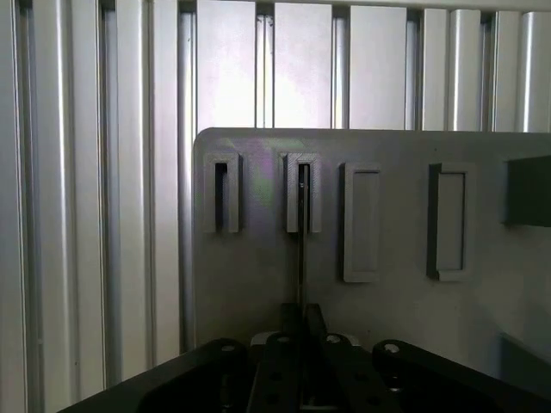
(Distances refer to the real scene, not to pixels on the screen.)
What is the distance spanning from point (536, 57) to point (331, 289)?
168 mm

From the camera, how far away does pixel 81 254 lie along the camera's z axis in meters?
0.17

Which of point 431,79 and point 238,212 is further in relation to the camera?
point 431,79

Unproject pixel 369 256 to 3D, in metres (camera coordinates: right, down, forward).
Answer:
(0.046, 0.023, 0.164)

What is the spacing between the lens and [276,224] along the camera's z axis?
0.17 metres

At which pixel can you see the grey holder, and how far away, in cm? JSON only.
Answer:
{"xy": [258, 285], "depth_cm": 17.1}

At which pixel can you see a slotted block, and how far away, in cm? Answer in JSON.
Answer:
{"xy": [292, 194], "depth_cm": 15.0}

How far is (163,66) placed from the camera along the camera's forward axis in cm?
17.2

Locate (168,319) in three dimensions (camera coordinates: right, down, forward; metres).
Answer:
(-0.056, 0.057, 0.177)

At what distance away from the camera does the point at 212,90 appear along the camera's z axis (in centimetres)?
17.4

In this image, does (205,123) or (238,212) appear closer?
(238,212)

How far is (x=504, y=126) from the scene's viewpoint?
0.18 metres

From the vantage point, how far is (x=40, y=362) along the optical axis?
174mm

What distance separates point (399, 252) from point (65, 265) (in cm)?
17.1

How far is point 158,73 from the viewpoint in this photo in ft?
0.56

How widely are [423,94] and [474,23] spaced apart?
0.05 metres

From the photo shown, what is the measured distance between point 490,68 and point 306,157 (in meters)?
0.12

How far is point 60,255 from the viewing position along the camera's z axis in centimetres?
17.2

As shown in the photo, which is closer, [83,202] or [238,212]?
[238,212]
